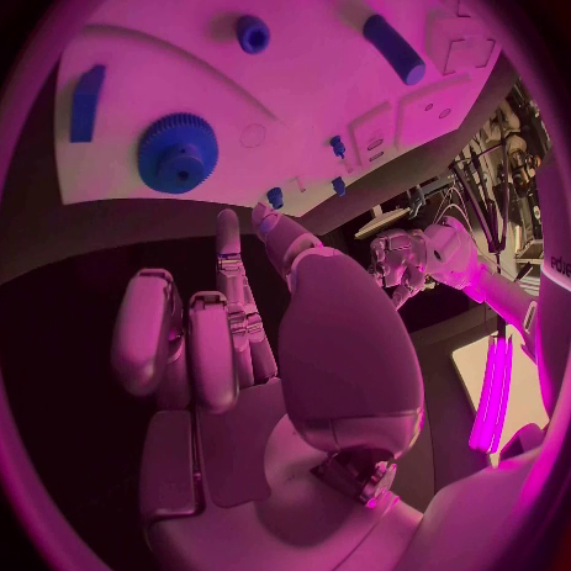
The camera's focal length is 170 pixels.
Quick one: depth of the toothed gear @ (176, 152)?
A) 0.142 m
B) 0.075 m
B
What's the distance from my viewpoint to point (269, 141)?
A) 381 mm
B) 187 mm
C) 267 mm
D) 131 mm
D
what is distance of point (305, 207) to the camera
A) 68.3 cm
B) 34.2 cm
B
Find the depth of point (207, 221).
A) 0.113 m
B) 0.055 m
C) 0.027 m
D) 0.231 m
D
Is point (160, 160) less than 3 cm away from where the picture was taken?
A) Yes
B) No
B
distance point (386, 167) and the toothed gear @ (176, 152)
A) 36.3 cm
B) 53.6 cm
A
